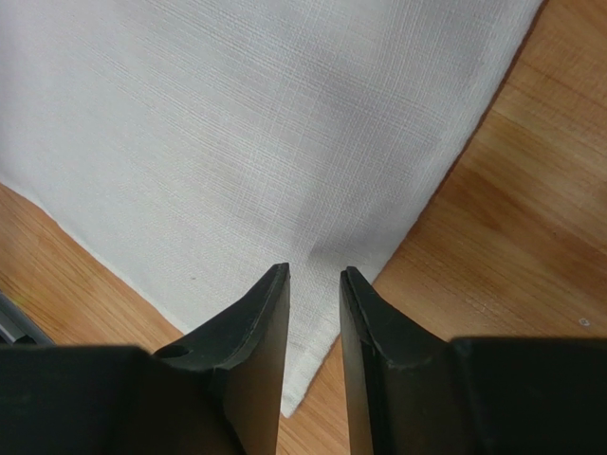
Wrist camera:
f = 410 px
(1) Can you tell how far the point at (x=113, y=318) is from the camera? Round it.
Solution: The point at (x=113, y=318) has a depth from the camera of 26 cm.
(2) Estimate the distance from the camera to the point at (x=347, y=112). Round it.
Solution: The z-distance from the camera to the point at (x=347, y=112) is 15 cm.
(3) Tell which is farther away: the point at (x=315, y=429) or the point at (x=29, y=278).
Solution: In terms of distance to the camera, between the point at (x=315, y=429) and the point at (x=29, y=278) the larger belongs to the point at (x=29, y=278).
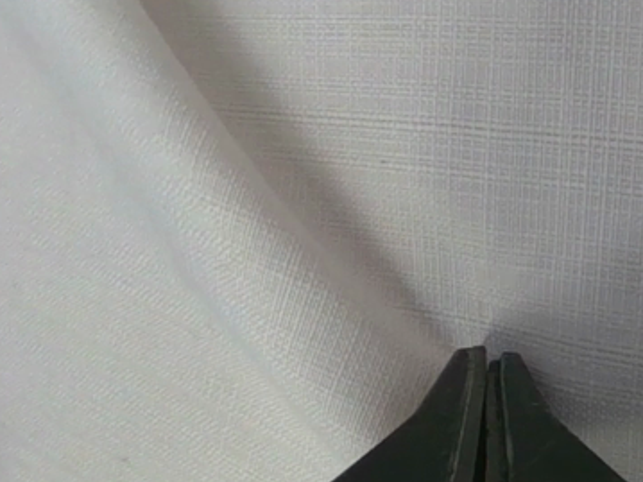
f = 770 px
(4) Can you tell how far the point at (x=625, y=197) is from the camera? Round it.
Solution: The point at (x=625, y=197) has a depth from the camera of 13 cm.
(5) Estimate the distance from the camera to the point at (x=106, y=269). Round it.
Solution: The z-distance from the camera to the point at (x=106, y=269) is 20 cm.
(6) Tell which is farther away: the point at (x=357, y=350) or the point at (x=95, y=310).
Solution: In terms of distance to the camera, between the point at (x=357, y=350) and the point at (x=95, y=310) the larger belongs to the point at (x=95, y=310).
